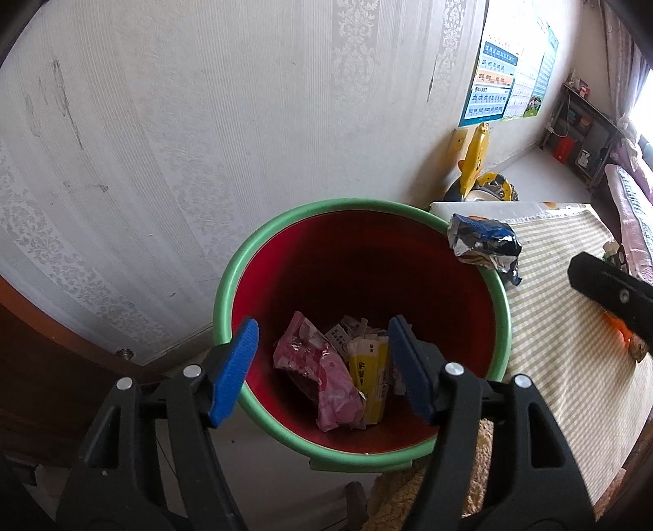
Find a pink wrapper and give the pixel. Answer "null" if you can't see it.
column 323, row 372
please estimate depth for the bin at column 223, row 285
A rough figure will do. Tell me briefly. Answer "null" if you can't see it.
Somewhere near 18 cm.
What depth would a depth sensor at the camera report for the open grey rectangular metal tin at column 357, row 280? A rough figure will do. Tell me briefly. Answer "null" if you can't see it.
null
